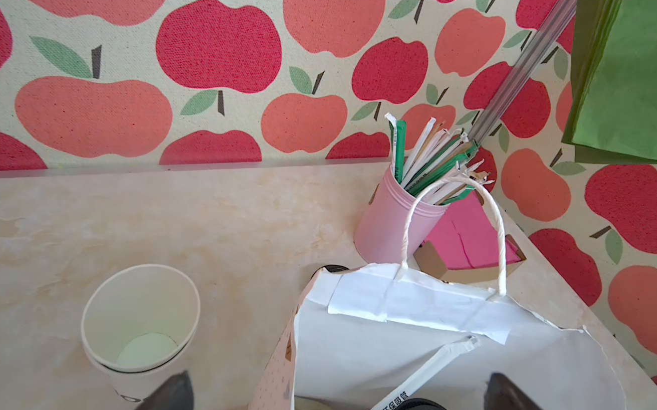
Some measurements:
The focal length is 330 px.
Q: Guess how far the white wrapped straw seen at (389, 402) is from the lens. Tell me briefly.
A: That's 304 millimeters.
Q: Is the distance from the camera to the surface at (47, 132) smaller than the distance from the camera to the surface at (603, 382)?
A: No.
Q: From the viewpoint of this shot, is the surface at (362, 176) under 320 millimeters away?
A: No.
